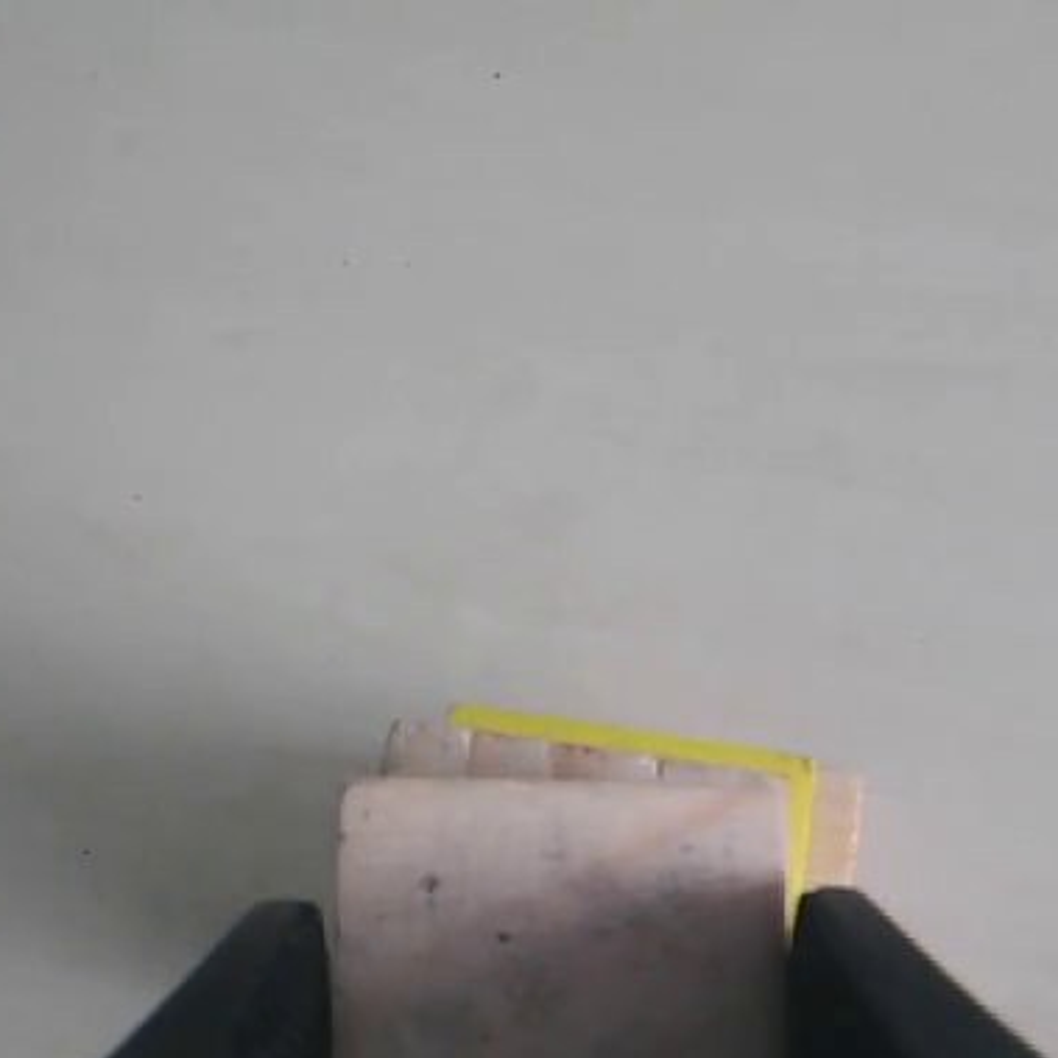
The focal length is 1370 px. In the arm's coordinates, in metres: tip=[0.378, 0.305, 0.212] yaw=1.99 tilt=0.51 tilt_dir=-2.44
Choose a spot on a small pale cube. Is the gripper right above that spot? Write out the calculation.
Small pale cube: at (562, 1006)
Where the gripper would land: (557, 1002)
Error right in the picture ~ 0.000 m
Error up in the picture ~ 0.000 m
Picture right, in the arm's axes = (cos(yaw), sin(yaw)) = (cos(1.99), sin(1.99)) = (-0.407, 0.913)
Picture up, in the arm's axes = (-sin(yaw), cos(yaw)) = (-0.913, -0.407)
Move = error right * picture right + error up * picture up = 0.000 * (-0.407, 0.913) + 0.000 * (-0.913, -0.407) = (0.000, 0.000) m
Target = tip + move = (0.378, 0.305) + (0.000, 0.000) = (0.378, 0.305) m
Length of the move = sqrt(0.000**2 + 0.000**2) = 0.000 m
Lined up (within 0.02 m)? 0.000 < 0.02, so yes
